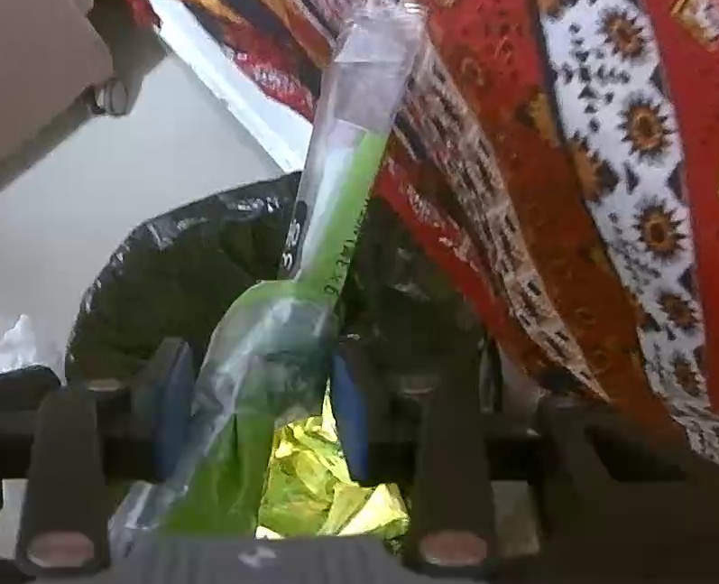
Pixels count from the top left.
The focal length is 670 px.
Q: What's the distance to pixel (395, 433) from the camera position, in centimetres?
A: 9.7 centimetres.
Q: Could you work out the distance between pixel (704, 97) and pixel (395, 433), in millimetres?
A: 119 millimetres.
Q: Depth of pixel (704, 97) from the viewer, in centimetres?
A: 14.9 centimetres.
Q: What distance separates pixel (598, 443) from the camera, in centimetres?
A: 8.5 centimetres.
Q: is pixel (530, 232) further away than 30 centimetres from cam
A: No.
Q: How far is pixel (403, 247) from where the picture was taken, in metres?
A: 0.430 metres.
